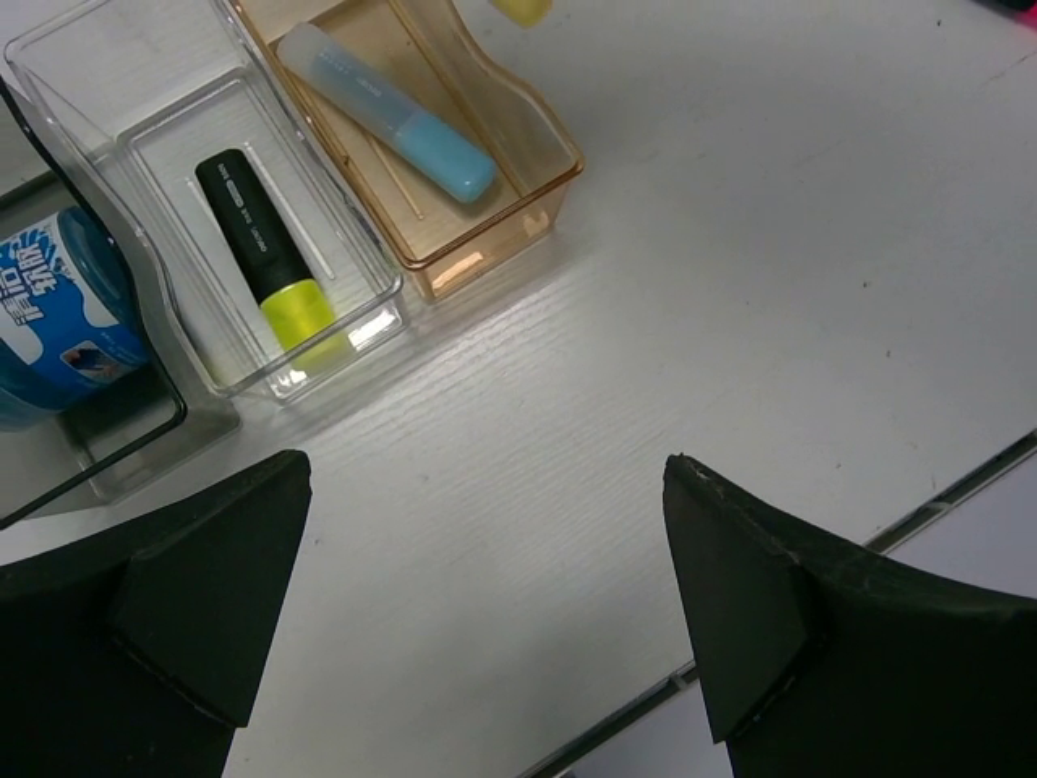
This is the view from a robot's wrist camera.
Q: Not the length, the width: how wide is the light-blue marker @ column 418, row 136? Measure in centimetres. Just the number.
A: 2.3
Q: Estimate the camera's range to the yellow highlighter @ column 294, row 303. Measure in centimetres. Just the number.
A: 27.8
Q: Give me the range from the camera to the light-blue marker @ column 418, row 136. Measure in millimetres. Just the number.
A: 285
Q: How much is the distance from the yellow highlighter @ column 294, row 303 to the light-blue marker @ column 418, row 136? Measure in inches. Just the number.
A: 3.7
